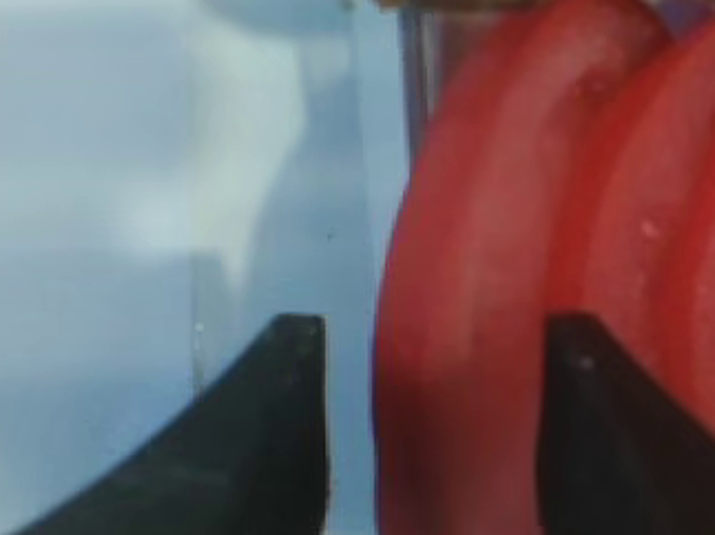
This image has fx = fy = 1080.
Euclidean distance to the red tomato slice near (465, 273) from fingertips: 0.020 meters
